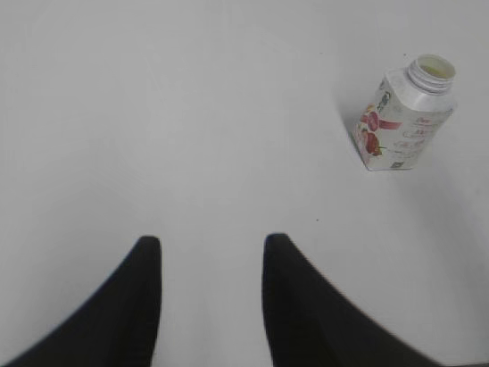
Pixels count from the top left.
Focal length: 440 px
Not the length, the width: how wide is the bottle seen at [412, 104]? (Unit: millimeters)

65 millimeters

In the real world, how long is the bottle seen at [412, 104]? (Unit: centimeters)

13.1 centimeters

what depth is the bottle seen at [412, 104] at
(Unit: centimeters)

39.3 centimeters

